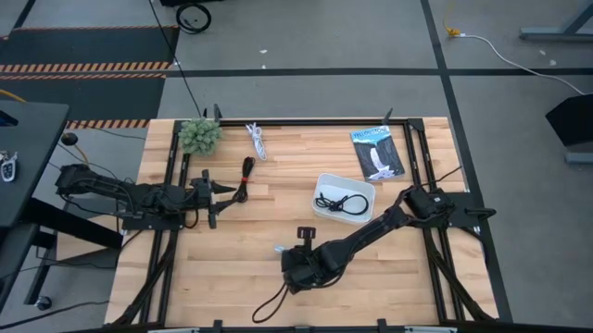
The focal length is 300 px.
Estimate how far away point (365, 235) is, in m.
0.678
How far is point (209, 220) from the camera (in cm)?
85.3
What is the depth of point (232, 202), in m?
0.912
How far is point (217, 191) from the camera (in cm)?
93.3
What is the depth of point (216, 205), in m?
0.884
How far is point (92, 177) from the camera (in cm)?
82.2
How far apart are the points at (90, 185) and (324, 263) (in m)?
0.672
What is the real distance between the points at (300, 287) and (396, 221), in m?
0.276
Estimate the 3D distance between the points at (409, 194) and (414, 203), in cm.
2.7
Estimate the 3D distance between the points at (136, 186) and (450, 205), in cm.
92.3
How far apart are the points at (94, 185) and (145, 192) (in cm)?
13.3
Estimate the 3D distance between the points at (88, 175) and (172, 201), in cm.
26.3
